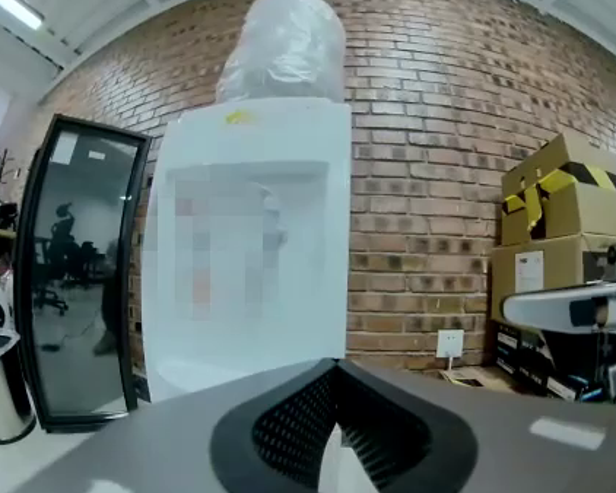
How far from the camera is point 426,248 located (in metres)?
0.61

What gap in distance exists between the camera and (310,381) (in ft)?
0.27

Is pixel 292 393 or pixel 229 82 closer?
pixel 292 393

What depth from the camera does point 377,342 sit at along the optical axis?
0.62 meters

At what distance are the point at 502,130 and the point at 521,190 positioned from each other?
360 mm

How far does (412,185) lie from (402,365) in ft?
1.88

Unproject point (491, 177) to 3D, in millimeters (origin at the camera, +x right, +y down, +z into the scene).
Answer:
(622, -246, 588)

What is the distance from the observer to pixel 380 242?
64.3 centimetres

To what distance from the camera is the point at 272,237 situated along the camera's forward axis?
0.30 metres

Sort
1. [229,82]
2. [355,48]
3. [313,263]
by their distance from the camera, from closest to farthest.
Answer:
1. [313,263]
2. [229,82]
3. [355,48]

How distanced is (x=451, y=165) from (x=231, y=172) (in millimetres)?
687

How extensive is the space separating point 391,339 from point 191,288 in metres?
0.57

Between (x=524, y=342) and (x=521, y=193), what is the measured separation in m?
0.41

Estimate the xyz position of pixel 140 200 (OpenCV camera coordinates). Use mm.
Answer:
(-715, -196, 827)

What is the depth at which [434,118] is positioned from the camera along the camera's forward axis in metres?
0.64

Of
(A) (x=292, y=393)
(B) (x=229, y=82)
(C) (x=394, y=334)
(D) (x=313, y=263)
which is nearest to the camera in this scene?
(A) (x=292, y=393)

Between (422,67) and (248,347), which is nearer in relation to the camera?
(248,347)

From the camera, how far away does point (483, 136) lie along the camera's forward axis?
0.60 metres

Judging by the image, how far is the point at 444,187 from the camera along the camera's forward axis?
61.8cm

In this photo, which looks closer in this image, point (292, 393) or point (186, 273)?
point (292, 393)

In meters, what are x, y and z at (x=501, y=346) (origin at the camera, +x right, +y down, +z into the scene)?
(0.588, 0.312, 0.490)

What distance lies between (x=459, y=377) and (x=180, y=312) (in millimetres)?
704

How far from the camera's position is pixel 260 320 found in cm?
28.8
